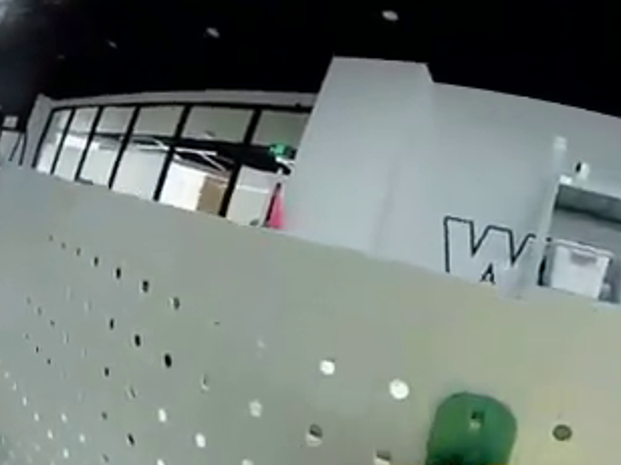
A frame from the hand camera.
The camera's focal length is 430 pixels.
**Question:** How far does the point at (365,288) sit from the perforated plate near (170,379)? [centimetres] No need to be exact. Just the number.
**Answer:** 10

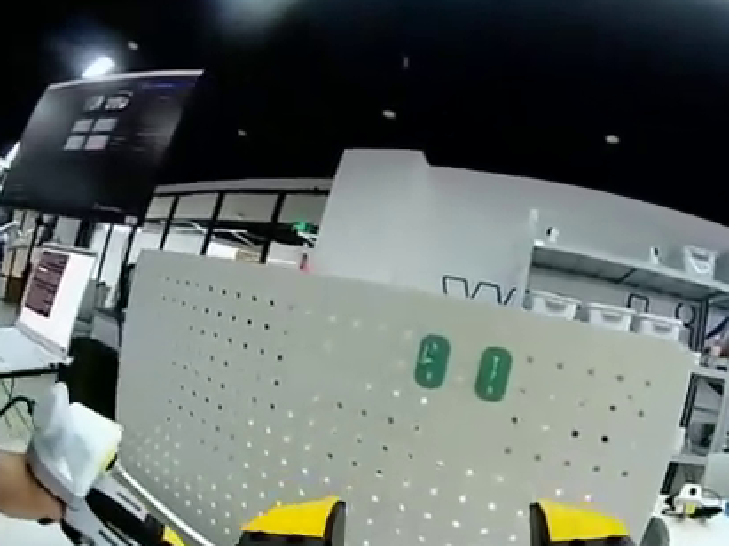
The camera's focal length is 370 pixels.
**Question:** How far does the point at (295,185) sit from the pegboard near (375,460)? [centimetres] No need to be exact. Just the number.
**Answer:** 423

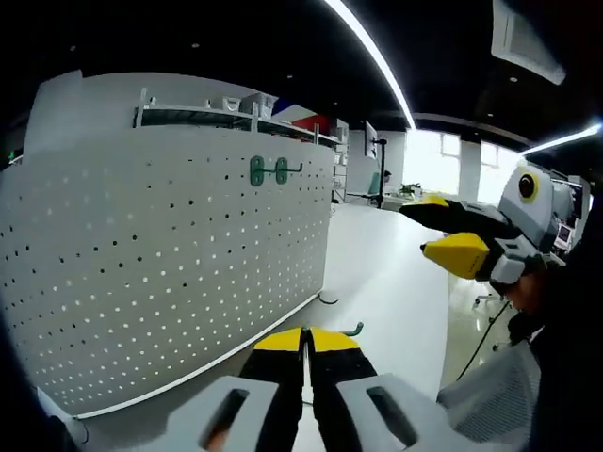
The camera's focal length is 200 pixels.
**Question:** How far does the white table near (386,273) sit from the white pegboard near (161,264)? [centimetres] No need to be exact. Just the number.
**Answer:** 65

